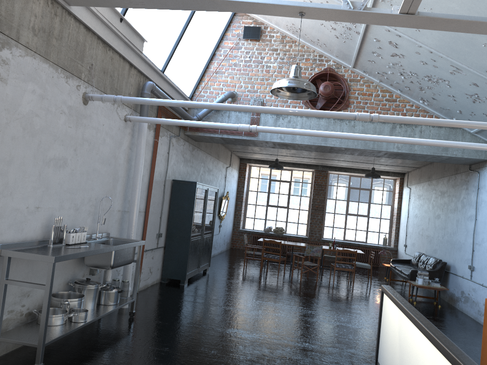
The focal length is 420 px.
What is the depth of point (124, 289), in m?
6.36
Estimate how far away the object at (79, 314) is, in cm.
511.8
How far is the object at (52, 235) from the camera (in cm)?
513.9
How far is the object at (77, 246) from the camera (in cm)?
515.9
